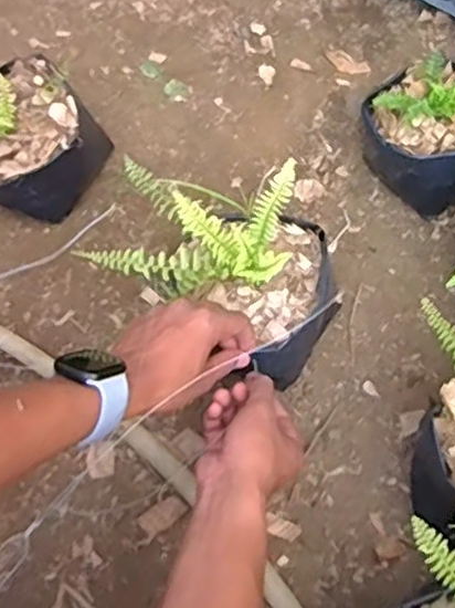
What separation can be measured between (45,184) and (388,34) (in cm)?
55.4

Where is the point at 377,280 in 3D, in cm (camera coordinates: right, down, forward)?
(17.5, -2.9, 80.0)

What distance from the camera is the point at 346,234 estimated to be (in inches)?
32.94

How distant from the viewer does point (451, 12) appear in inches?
37.38

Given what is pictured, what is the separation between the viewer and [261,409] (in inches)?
23.72

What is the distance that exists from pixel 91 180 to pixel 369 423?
0.438m

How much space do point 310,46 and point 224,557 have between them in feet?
2.356

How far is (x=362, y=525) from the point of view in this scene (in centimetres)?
70.4

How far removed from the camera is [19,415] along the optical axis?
458mm

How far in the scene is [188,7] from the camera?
101.5cm

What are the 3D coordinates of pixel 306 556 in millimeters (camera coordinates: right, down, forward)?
(77, 230, 697)

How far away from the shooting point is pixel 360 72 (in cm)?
94.3

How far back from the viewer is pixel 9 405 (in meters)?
0.461

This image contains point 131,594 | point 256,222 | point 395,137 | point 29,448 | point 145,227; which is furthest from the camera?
point 145,227

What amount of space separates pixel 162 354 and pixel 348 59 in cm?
59.6

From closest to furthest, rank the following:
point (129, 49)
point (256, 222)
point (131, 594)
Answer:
point (256, 222) → point (131, 594) → point (129, 49)

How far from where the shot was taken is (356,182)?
86.8 cm

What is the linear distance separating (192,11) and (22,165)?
16.75 inches

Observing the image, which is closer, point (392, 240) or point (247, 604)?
point (247, 604)

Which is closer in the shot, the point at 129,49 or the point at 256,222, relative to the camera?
the point at 256,222

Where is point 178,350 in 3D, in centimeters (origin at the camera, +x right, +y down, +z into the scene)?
(-3.7, 3.4, 57.2)

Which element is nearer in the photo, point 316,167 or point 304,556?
point 304,556

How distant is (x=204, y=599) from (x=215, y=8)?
0.824 metres
